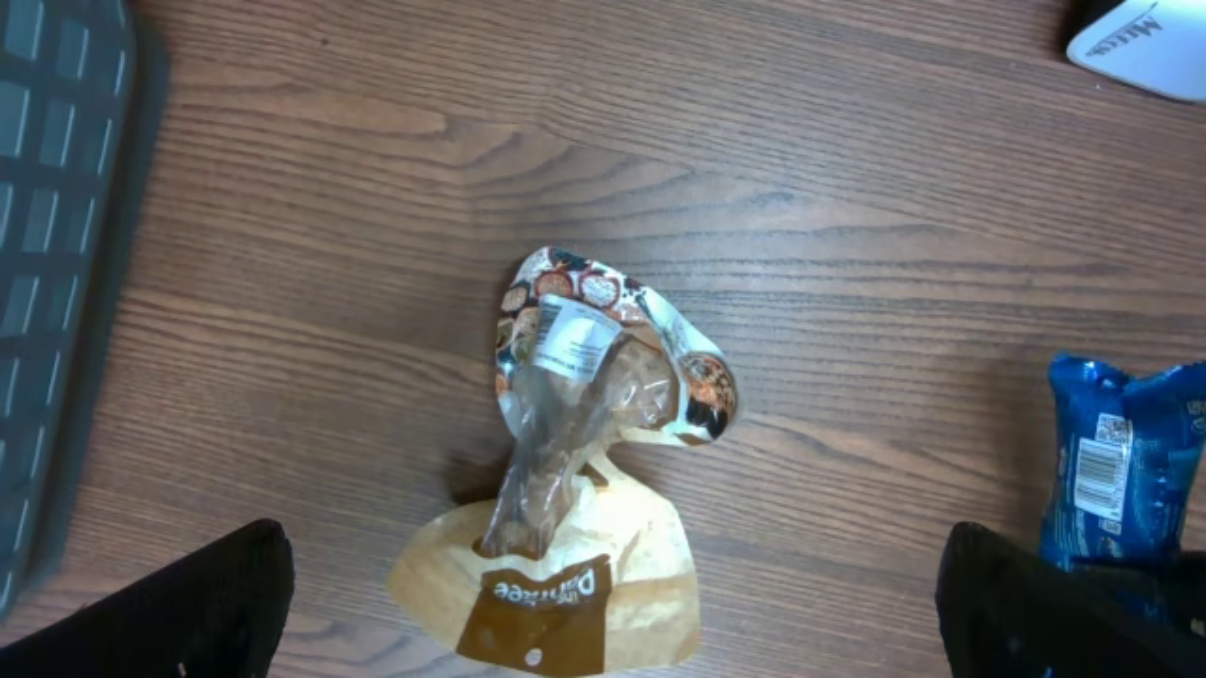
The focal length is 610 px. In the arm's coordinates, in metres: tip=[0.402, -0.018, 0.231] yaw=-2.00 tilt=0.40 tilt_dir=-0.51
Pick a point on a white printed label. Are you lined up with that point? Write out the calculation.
White printed label: at (575, 336)
Going straight down, the gripper lands at: (590, 390)
Error right in the image ≈ -0.008 m
Error up in the image ≈ 0.025 m
Image right, in the arm's axes = (cos(yaw), sin(yaw)) = (cos(-2.00), sin(-2.00)) = (-0.416, -0.909)
Image up, in the arm's axes = (-sin(yaw), cos(yaw)) = (0.909, -0.416)
Move = error right × image right + error up × image up = -0.008 × (-0.416, -0.909) + 0.025 × (0.909, -0.416) = (0.026, -0.003) m
Target = tip + move = (0.402, -0.018) + (0.026, -0.003) = (0.428, -0.021) m
Length of the move = √(0.026² + (-0.003)²) = 0.026 m
Lined up (within 0.02 m)? 0.026 ≥ 0.02, so no
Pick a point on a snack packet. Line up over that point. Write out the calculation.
Snack packet: at (1133, 420)
Going straight down, the gripper lands at: (590, 390)
Error right in the image ≈ 0.229 m
Error up in the image ≈ -0.007 m
Image right, in the arm's axes = (cos(yaw), sin(yaw)) = (cos(-2.00), sin(-2.00)) = (-0.416, -0.909)
Image up, in the arm's axes = (-sin(yaw), cos(yaw)) = (0.909, -0.416)
Move = error right × image right + error up × image up = 0.229 × (-0.416, -0.909) + (-0.007) × (0.909, -0.416) = (-0.102, -0.205) m
Target = tip + move = (0.402, -0.018) + (-0.102, -0.205) = (0.300, -0.223) m
Length of the move = √((-0.102)² + (-0.205)²) = 0.229 m
Lined up to begin with (within 0.02 m)? 0.229 ≥ 0.02, so no
